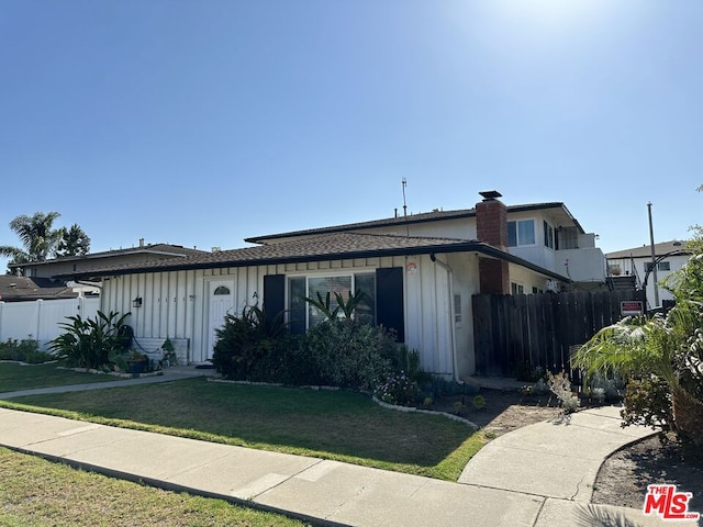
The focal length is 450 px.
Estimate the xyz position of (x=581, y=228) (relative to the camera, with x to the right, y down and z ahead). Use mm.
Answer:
(13091, -1968, 25781)

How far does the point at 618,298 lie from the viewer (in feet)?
30.2

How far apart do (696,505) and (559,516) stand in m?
1.20

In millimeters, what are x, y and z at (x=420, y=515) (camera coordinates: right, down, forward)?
(538, 1977, 3555)

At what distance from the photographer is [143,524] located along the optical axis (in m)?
3.50

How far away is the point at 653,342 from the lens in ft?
14.7

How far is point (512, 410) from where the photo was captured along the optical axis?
7430 millimetres

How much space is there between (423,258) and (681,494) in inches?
247

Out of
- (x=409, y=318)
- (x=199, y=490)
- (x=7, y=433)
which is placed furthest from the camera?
(x=409, y=318)

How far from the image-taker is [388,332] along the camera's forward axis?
9.59 m

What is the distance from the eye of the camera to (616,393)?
25.9 feet

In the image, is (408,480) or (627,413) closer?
(408,480)

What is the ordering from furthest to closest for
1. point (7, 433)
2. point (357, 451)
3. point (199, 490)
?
point (7, 433)
point (357, 451)
point (199, 490)

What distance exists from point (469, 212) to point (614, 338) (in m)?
16.0

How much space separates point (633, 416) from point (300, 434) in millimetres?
4098

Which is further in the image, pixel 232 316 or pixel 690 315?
pixel 232 316

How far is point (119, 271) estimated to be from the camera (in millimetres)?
13352

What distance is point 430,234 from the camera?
71.3ft

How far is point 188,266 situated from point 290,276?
2863 millimetres

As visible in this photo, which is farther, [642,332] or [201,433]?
[201,433]

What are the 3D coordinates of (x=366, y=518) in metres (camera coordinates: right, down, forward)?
(0.11, 1.97, 3.50)

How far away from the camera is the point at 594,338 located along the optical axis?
4871 millimetres

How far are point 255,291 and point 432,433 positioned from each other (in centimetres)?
696
